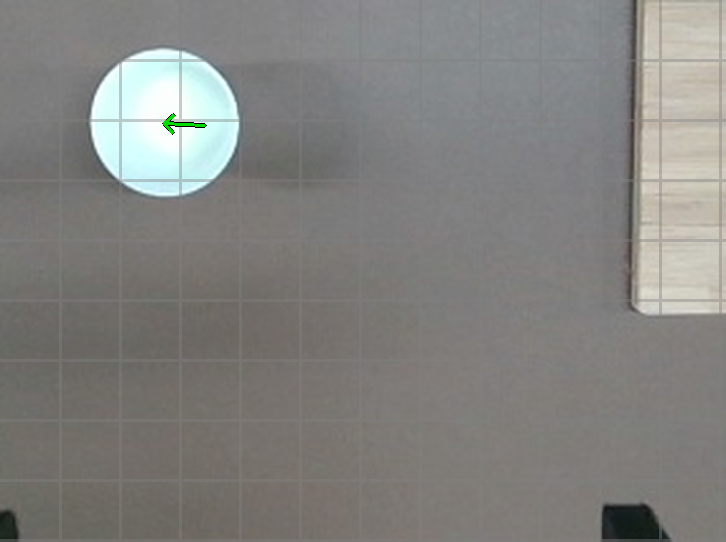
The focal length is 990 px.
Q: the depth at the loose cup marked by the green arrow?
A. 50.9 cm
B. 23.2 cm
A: A. 50.9 cm
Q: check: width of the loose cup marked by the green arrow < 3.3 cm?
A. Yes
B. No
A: B. No
